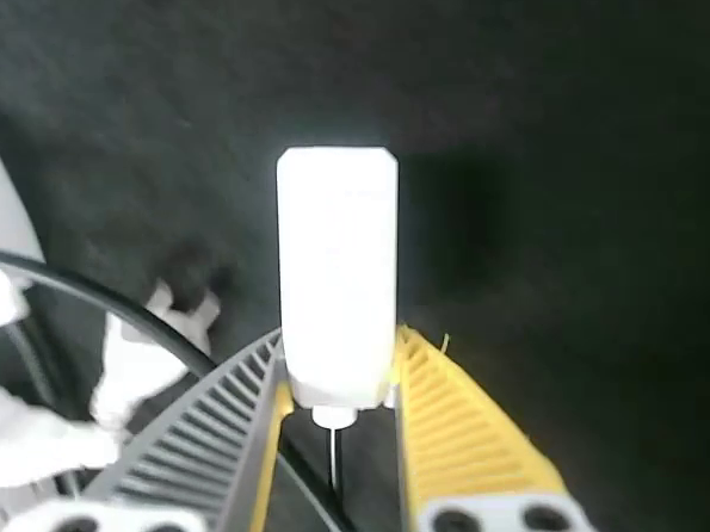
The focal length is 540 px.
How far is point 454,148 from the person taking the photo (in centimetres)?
13.4

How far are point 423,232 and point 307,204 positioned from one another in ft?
0.151

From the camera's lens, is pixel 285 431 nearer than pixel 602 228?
No

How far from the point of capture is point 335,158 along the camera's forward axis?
101mm

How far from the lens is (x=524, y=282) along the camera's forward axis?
0.142 meters

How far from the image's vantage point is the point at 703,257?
138 mm

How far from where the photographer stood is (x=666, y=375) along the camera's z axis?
147 millimetres

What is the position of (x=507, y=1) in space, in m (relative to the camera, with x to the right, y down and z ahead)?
(0.035, -0.060, 0.125)

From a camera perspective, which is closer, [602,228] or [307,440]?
[602,228]

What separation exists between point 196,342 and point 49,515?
77 mm

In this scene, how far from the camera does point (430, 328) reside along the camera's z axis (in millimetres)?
148

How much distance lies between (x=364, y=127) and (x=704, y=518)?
0.481ft

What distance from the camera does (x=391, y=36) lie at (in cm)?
12.8

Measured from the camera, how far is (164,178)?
14.1cm

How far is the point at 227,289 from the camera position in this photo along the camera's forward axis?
148 millimetres

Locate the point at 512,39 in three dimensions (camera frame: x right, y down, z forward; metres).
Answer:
(0.036, -0.052, 0.127)

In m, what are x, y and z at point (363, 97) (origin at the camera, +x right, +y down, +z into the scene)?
(0.002, -0.041, 0.132)

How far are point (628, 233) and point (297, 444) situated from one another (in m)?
0.106

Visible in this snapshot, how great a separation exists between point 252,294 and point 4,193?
0.234ft

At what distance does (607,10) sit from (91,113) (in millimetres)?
127

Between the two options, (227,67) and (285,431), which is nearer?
(227,67)
